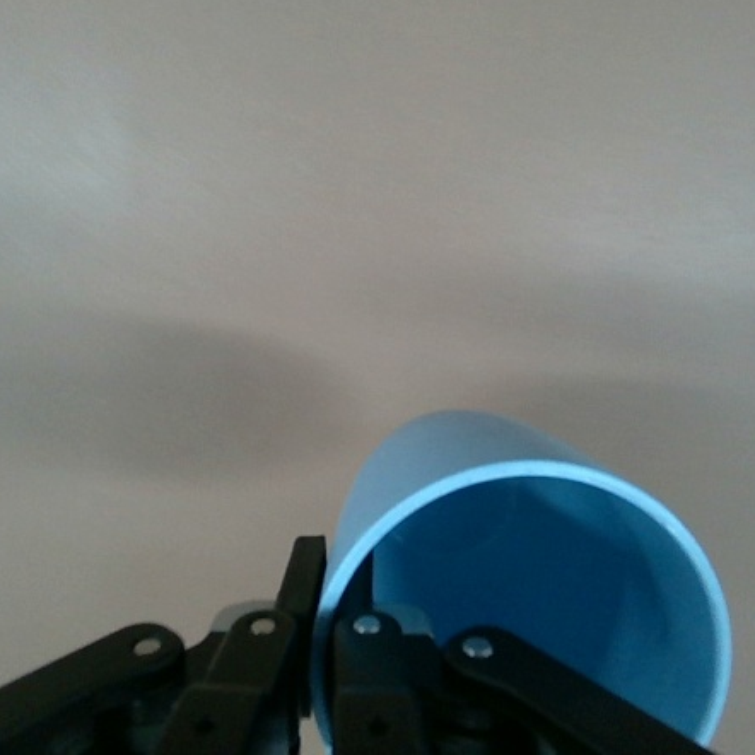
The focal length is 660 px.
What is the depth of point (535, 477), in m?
0.234
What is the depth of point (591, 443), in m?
0.331
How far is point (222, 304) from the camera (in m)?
0.311
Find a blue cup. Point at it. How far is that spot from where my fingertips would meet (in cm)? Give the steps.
Where the fingertips would meet: pixel (331, 602), depth ≈ 16.4 cm
Blue cup: pixel (491, 525), depth ≈ 24.8 cm
Forward = object depth − fingertip depth = 24.8 − 16.4 = 8.4 cm
Right of the fingertips ≈ 5.5 cm
Down from the fingertips ≈ 0.3 cm
Total distance = √(forward² + right² + down²) = √(8.4² + 5.5² + 0.3²) = 10.0 cm
